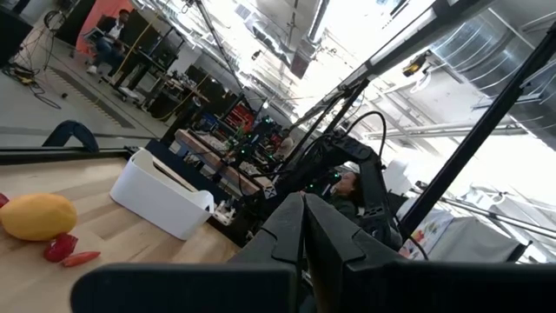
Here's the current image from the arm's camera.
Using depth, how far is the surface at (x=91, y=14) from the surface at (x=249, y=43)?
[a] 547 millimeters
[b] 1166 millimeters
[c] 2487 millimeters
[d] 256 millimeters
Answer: [c] 2487 millimeters
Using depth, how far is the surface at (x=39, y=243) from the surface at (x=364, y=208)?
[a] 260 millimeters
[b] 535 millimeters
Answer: [b] 535 millimeters
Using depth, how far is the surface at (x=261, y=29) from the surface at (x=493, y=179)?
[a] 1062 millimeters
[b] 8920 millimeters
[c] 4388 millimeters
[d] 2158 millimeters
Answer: [c] 4388 millimeters
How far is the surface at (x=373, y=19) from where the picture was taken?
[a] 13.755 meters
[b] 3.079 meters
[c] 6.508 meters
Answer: [b] 3.079 meters
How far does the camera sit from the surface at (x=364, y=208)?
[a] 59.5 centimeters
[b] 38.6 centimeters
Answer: [a] 59.5 centimeters
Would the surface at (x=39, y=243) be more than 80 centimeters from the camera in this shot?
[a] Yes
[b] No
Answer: [b] No
